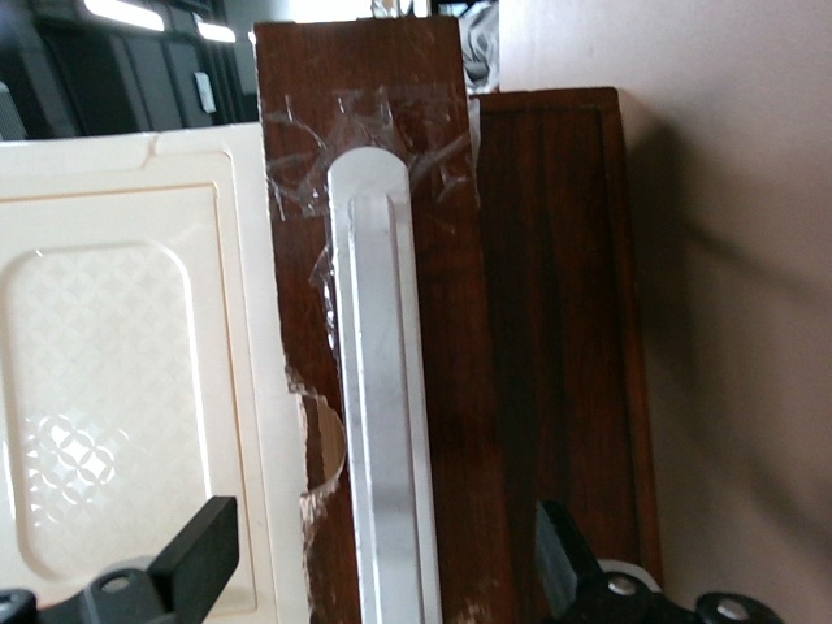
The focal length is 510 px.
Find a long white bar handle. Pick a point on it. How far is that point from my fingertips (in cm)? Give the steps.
Where the fingertips would meet: at (382, 480), depth ~ 16.3 cm
Long white bar handle: at (380, 391), depth ~ 15.7 cm
Forward = object depth - fingertip depth = 15.7 - 16.3 = -0.6 cm
Right of the fingertips ~ 0.0 cm
Down from the fingertips ~ -3.0 cm
Straight-line distance = sqrt(forward**2 + right**2 + down**2) = sqrt((-0.6)**2 + 0.0**2 + (-3.0)**2) = 3.1 cm
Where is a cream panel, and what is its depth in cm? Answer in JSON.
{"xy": [124, 377], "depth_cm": 30.7}
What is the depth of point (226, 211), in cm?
30.5
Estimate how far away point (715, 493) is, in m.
0.24
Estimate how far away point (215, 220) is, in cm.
30.5
